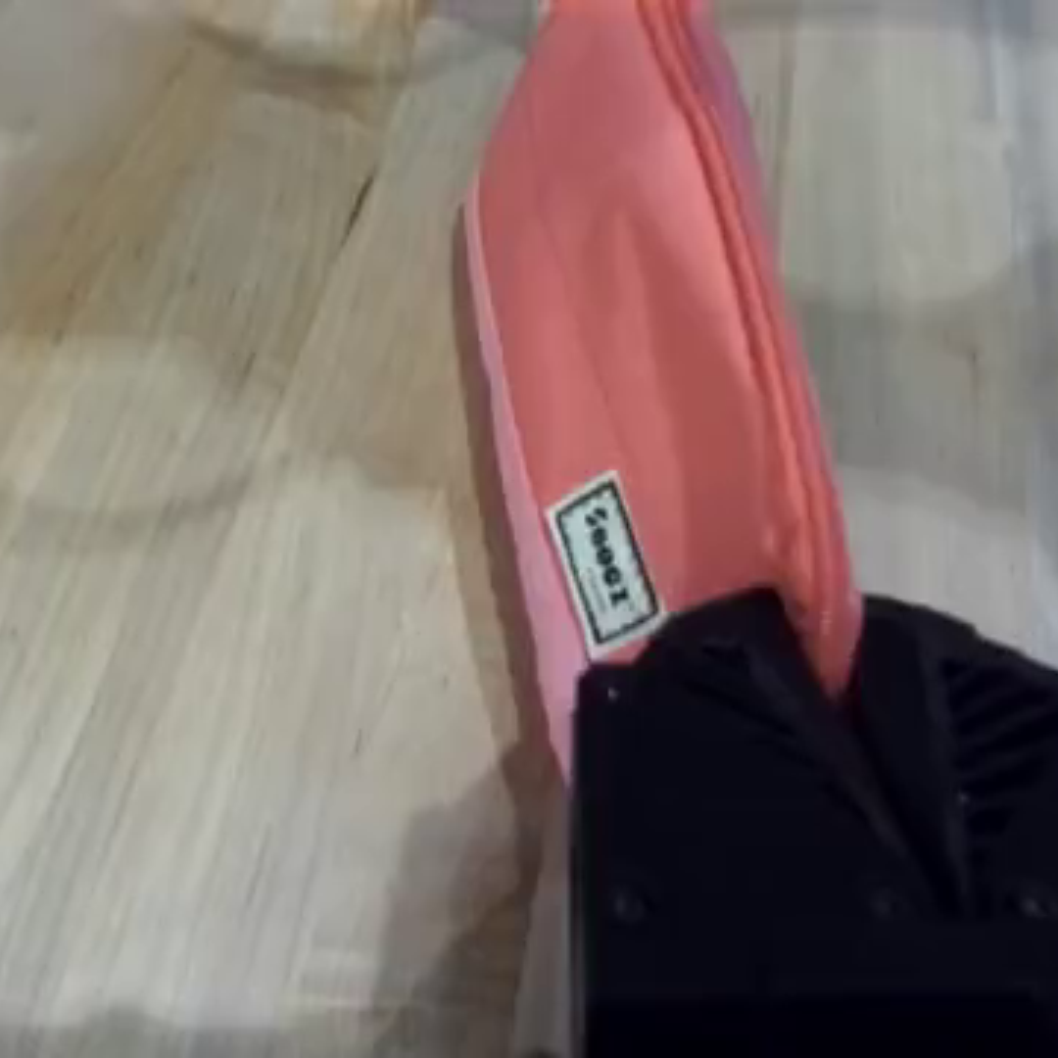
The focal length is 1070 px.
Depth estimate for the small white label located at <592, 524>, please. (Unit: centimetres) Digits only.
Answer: 22.6
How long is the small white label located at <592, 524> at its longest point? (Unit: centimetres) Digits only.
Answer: 3.4
